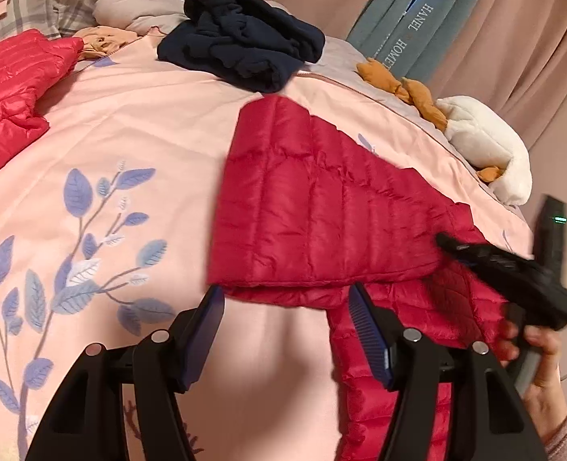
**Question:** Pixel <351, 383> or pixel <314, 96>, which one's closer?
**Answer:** Pretty sure it's pixel <351, 383>.

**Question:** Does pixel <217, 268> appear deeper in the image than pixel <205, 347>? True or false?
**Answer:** true

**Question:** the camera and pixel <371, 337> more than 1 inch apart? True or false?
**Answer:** true

